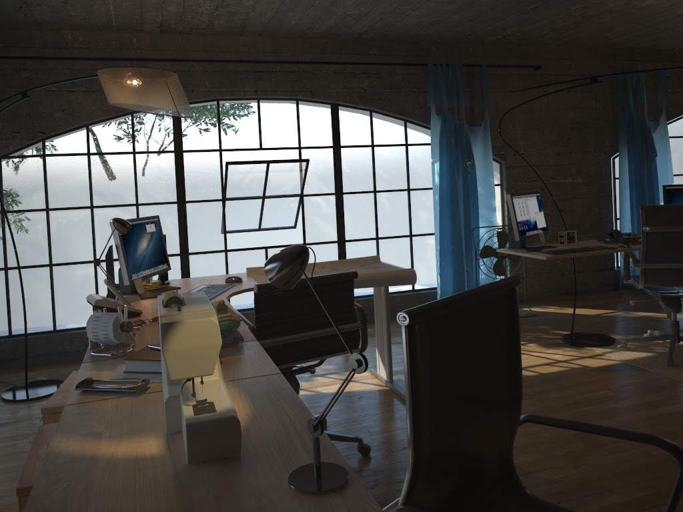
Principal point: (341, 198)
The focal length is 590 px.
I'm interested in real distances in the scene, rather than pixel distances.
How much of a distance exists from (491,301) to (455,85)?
4.32 metres

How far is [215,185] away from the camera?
18805 mm

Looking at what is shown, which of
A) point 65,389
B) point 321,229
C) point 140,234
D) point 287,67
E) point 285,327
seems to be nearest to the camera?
point 65,389

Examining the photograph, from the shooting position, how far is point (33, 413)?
3436 mm

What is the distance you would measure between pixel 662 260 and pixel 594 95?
2720 millimetres

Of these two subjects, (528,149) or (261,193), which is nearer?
(528,149)

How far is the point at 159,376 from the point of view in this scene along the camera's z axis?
164 centimetres

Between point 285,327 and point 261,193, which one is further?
point 261,193

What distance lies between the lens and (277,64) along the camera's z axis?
4.99 meters

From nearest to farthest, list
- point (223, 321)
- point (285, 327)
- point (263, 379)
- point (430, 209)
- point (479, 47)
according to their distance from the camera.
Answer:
point (263, 379) → point (223, 321) → point (285, 327) → point (479, 47) → point (430, 209)

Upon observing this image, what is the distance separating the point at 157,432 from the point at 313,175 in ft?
54.6

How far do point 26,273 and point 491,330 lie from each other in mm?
20567

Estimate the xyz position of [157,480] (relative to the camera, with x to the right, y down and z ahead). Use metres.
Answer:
(-0.33, 0.50, 1.05)

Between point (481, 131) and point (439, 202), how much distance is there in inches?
30.9

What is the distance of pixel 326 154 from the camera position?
18068mm

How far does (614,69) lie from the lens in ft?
20.0

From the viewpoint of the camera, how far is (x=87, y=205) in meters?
19.5

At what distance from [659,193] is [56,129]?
5647mm

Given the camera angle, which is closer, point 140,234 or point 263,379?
point 263,379

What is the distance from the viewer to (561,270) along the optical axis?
19.4ft

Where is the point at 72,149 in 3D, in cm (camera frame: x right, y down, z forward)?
(-917, -168, 2006)

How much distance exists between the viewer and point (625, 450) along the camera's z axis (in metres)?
2.62

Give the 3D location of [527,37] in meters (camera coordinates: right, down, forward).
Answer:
(1.71, -1.49, 5.42)
